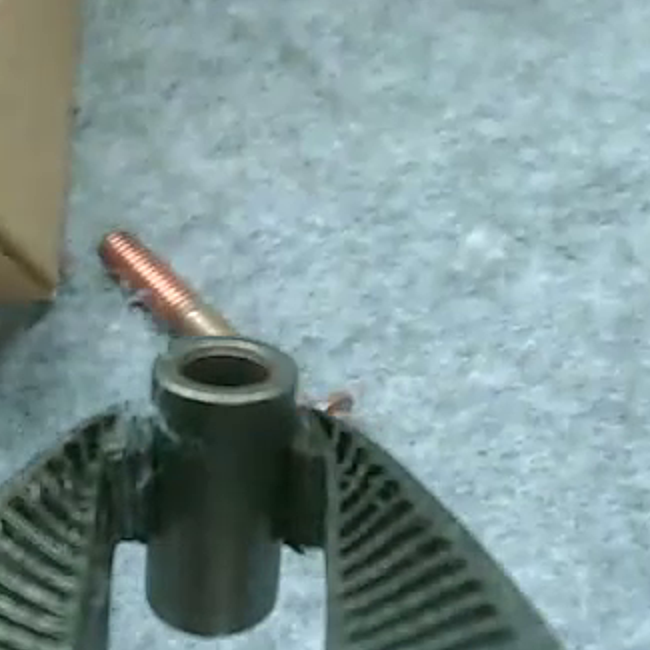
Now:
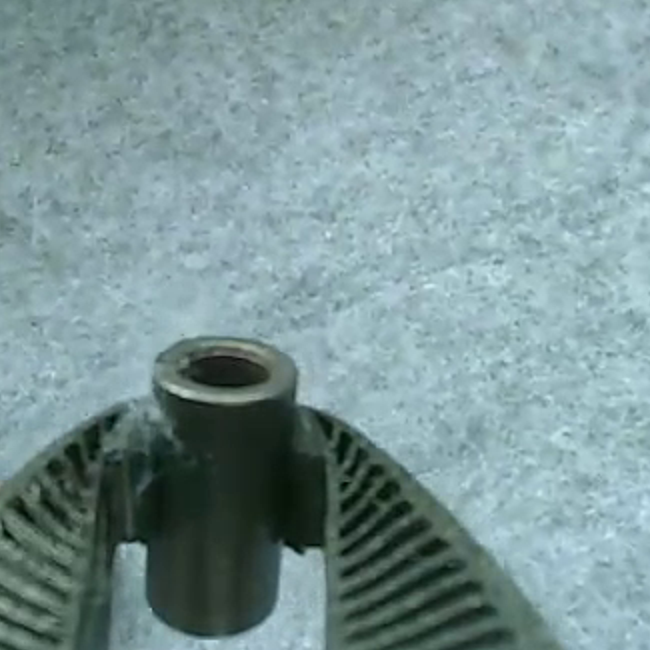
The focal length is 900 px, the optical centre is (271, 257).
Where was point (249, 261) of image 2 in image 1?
[552, 139]
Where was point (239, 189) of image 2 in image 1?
[553, 58]
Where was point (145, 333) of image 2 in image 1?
[425, 196]
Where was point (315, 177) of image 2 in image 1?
[642, 60]
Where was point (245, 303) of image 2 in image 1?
[541, 185]
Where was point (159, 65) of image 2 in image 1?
out of view
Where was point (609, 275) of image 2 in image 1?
out of view
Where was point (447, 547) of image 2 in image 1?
on the gripper
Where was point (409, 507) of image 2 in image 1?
on the gripper
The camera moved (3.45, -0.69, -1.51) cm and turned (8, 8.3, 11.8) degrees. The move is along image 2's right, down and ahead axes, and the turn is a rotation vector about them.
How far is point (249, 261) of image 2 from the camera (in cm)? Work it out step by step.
Match in image 1: (552, 139)
Lens distortion: small
Without the rotation = (552, 139) rotated by (-8, -8.3, -11.8) degrees = (397, 227)
Shift in x = 397 − 249 = 148 px
Pixels from centre = 397 − 271 = 126 px
Depth = (focal length × move right − pixels from centre × move ahead) / shift = (900 × 3.45 − 126 × (-1.51)) / 148 = (3105 − (-190.26)) / 148 = 3295.26 / 148 = 22.3 cm
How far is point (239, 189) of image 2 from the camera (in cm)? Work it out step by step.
Match in image 1: (553, 58)
Lens distortion: small
Without the rotation = (553, 58) rotated by (-8, -8.3, -11.8) degrees = (380, 153)
Shift in x = 380 − 239 = 141 px
Pixels from centre = 380 − 271 = 109 px
Depth = (focal length × move right − pixels from centre × move ahead) / shift = (900 × 3.45 − 109 × (-1.51)) / 141 = (3105 − (-164.59)) / 141 = 3269.59 / 141 = 23.2 cm
